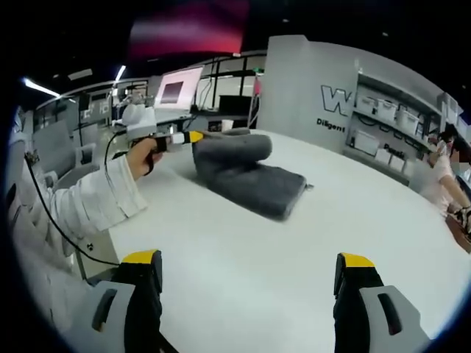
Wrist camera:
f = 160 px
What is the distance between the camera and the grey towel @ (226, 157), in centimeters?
about 36.8 cm
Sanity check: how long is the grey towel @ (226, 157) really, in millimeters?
about 270 mm
